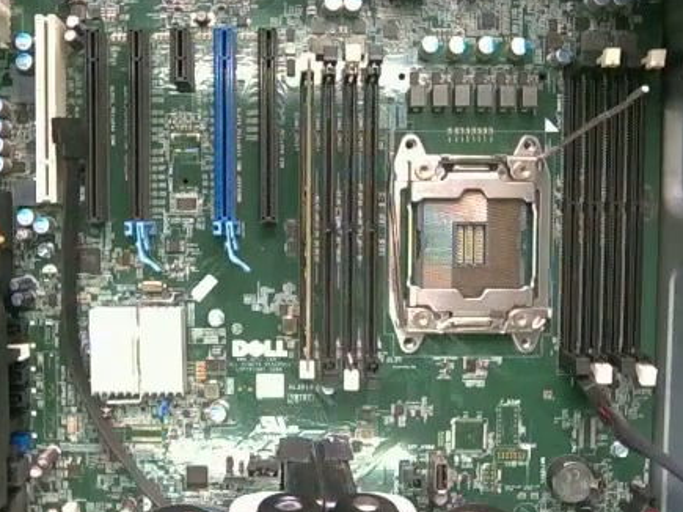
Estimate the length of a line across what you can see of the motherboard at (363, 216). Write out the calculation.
Physical span: about 30.5 cm
Endpoints: (18, 212), (657, 220)
Span in pixels = sqrt((657 - 18)^2 + (220 - 212)^2) = 639 px
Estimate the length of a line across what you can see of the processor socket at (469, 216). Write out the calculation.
Physical span: about 8.3 cm
Endpoints: (468, 331), (471, 155)
Span in pixels = sqrt((471 - 468)^2 + (331 - 155)^2) = 176 px
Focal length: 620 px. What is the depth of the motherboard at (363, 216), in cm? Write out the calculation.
Distance = focal length * physical span / span in pixels = 620 * 30.5 / 639 = 29.6 cm
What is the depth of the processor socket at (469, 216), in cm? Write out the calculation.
Distance = focal length * physical span / span in pixels = 620 * 8.3 / 176 = 29.2 cm
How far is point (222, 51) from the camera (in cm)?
28.6
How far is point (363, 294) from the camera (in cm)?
29.6
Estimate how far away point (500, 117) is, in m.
0.293
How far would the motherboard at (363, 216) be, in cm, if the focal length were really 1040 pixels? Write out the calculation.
Distance = focal length * physical span / span in pixels = 1040 * 30.5 / 639 = 49.6 cm
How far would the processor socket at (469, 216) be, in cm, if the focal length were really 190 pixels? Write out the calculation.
Distance = focal length * physical span / span in pixels = 190 * 8.3 / 176 = 9.0 cm
